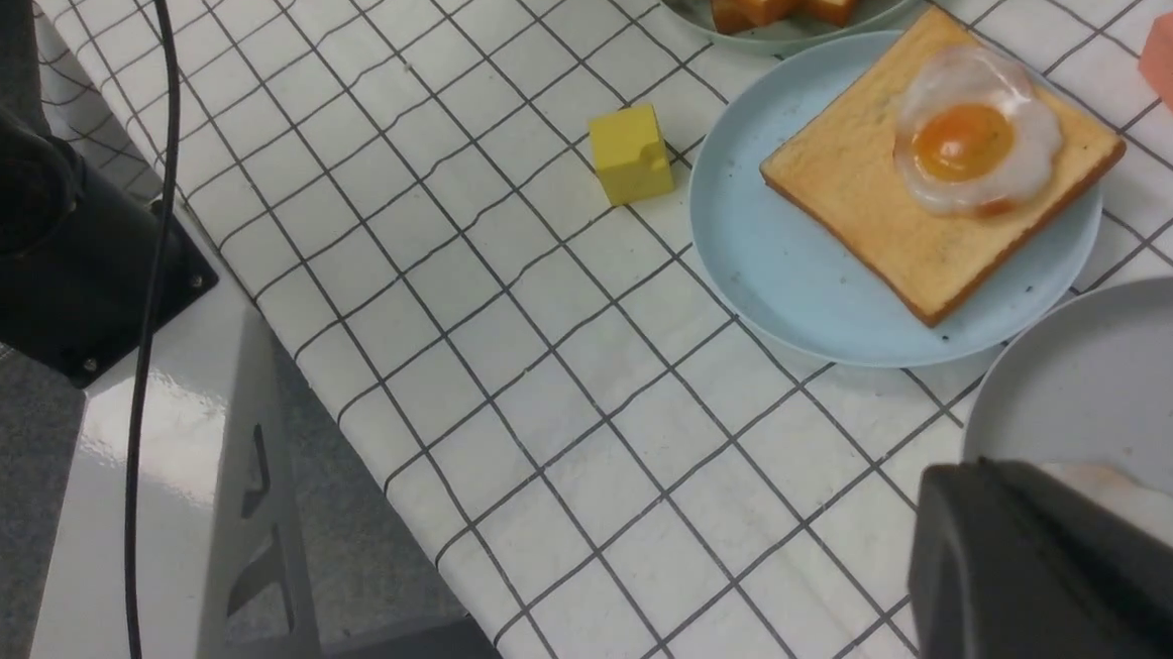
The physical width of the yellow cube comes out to 38mm.
